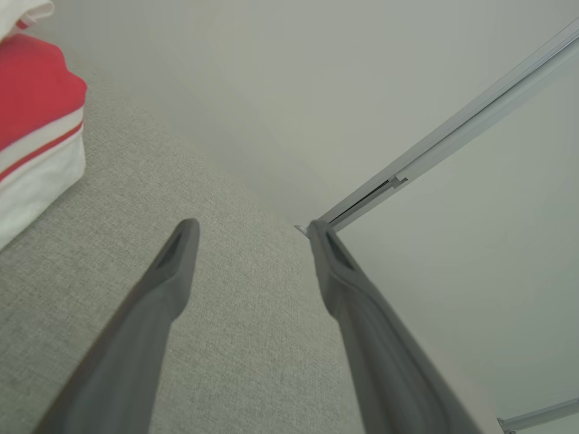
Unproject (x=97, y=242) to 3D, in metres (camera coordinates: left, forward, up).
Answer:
(0.128, 0.186, -0.017)

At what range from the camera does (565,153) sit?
61.4 centimetres

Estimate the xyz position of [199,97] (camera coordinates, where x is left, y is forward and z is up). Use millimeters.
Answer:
(195, 620, 259)

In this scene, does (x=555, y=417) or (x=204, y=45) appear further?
(x=555, y=417)

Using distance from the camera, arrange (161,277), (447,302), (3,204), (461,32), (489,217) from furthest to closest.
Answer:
1. (447,302)
2. (489,217)
3. (461,32)
4. (3,204)
5. (161,277)

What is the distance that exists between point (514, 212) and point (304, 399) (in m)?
0.701

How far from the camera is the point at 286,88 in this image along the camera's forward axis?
0.600m

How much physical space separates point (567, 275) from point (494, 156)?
0.405 m

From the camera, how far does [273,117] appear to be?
0.633 m

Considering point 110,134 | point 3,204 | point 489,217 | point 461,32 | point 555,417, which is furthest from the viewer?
point 555,417

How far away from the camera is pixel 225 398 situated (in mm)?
189

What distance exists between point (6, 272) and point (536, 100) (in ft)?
2.591

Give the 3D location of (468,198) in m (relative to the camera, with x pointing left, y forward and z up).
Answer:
(-0.406, 0.700, 0.042)

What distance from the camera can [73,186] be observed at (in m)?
0.198

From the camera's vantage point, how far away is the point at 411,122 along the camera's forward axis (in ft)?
2.027

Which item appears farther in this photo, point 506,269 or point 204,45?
point 506,269

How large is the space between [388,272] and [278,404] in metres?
0.676

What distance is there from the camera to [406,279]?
839 millimetres

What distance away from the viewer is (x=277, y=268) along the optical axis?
0.321 meters

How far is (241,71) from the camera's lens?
1.925 feet

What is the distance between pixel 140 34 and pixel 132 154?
453mm

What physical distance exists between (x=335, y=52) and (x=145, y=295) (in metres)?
0.605

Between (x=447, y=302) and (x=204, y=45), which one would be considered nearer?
(x=204, y=45)
